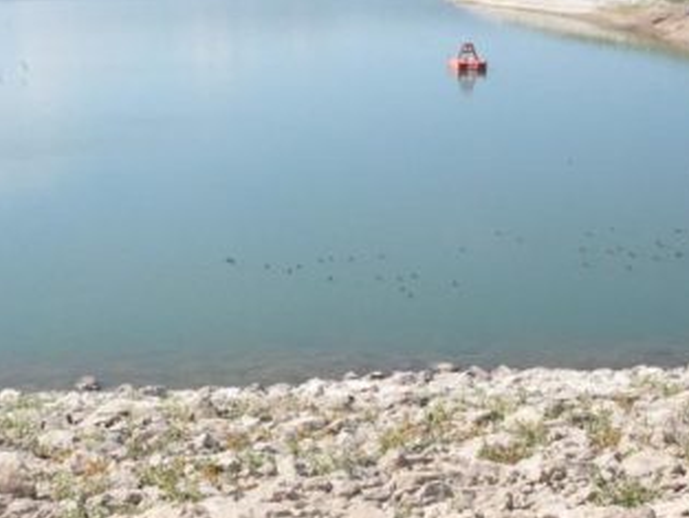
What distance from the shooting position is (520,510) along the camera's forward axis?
11.0 meters

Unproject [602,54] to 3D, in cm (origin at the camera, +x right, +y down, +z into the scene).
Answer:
(1302, -1045, 6242)

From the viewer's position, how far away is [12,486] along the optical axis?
11.2 metres

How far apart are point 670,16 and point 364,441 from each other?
6429 cm

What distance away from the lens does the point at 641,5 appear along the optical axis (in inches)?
3010

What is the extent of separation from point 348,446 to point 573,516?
10.2ft

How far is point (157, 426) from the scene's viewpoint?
13712 millimetres

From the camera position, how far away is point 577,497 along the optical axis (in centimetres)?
1141

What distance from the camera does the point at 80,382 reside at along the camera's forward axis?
1803 centimetres

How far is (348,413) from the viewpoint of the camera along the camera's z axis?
47.5 ft

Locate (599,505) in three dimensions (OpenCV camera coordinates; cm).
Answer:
(228, 222, 1110)

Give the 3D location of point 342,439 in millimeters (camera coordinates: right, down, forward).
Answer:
(-39, 1971, 13201)

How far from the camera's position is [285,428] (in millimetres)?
13698

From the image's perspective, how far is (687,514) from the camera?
34.8ft

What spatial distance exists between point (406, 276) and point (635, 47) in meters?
44.9

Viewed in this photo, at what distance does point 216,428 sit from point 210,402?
5.60ft

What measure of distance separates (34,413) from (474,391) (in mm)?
5691
